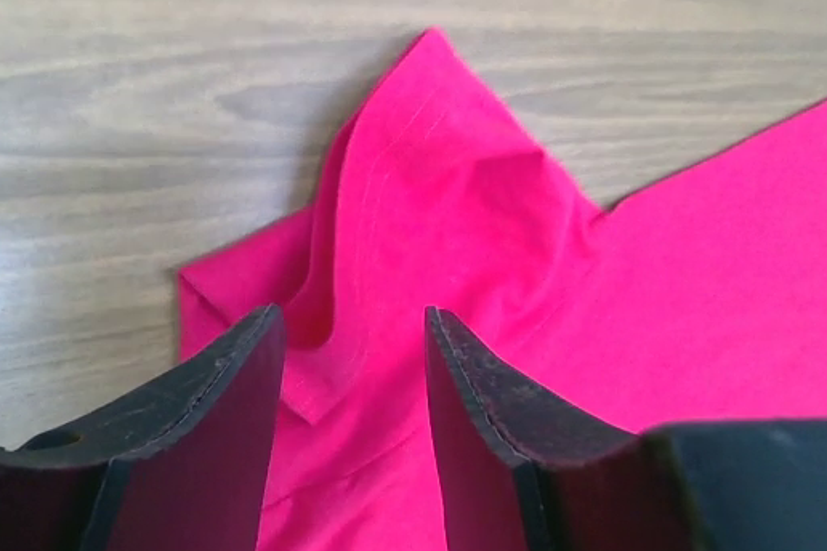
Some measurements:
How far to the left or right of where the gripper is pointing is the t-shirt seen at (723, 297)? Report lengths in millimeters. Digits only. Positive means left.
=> -174
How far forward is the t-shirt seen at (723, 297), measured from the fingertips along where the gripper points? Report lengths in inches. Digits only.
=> 3.6
